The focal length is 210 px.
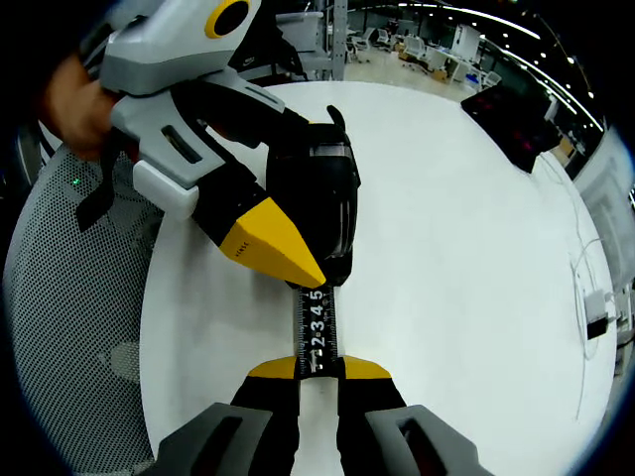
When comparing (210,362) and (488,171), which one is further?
(488,171)

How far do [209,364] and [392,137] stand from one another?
30.7 centimetres

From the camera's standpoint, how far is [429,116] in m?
0.270

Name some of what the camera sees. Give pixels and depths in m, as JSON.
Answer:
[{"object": "case", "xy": [319, 212], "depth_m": 0.095}]

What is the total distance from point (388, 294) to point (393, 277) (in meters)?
0.014

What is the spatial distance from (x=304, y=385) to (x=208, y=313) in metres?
0.087

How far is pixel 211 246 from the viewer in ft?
0.541

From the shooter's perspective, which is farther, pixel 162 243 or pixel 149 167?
pixel 162 243

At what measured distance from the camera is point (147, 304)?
13.9cm

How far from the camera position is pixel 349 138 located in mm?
224

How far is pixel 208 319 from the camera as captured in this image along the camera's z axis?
0.451 ft

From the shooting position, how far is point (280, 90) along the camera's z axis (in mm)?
310

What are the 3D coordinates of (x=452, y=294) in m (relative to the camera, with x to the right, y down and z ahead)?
(0.109, 0.034, 0.144)

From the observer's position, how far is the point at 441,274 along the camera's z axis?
15.2 centimetres

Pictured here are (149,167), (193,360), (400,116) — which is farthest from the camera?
(400,116)

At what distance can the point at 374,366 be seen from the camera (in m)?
0.088

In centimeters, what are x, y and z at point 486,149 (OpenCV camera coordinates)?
(28.9, -17.9, 24.4)

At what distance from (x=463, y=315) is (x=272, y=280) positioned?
0.512 ft
